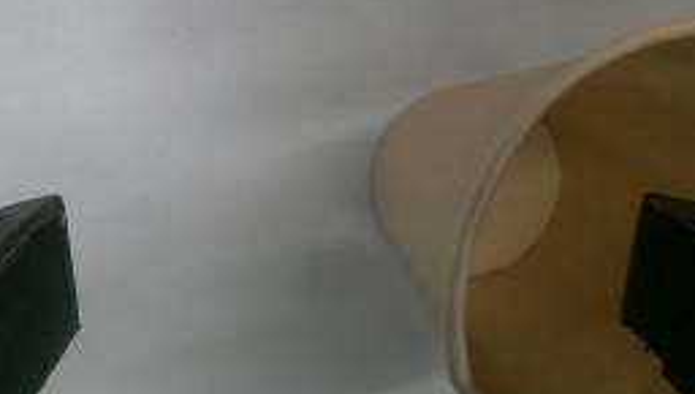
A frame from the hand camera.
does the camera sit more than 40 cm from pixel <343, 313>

No.

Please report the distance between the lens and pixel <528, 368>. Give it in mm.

The camera is 125 mm from pixel <528, 368>.

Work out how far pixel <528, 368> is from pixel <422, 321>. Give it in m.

Roughly 0.056 m.

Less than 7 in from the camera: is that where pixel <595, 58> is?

Yes.

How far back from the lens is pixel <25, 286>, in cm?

Pixel <25, 286> sits about 7.5 cm away.

